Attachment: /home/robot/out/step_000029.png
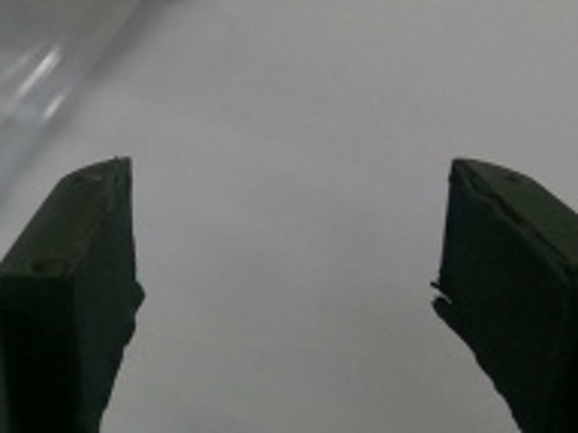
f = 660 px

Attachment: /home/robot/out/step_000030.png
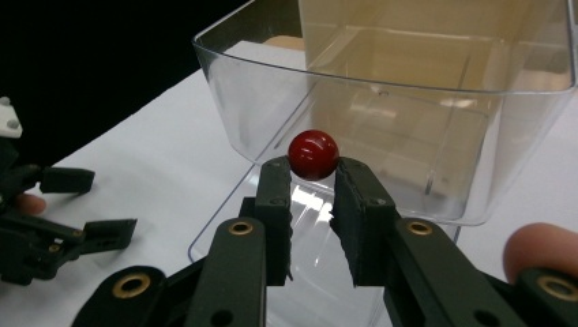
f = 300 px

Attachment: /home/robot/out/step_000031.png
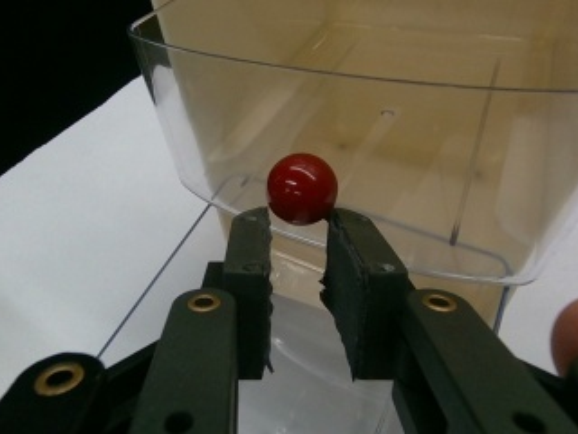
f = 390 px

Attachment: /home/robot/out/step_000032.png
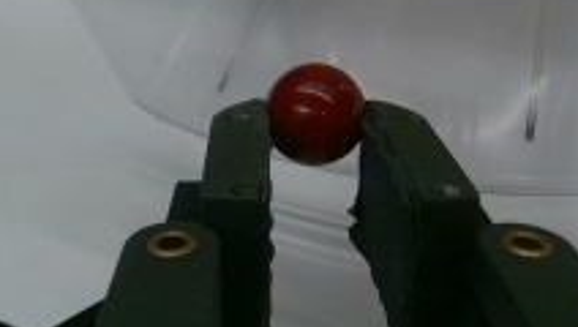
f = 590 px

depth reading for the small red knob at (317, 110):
94 millimeters
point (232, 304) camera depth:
76 millimeters
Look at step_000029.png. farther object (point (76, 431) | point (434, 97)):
point (434, 97)
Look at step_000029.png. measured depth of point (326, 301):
188 millimeters
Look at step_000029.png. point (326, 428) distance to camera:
167 millimeters
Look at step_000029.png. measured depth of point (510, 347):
85 millimeters
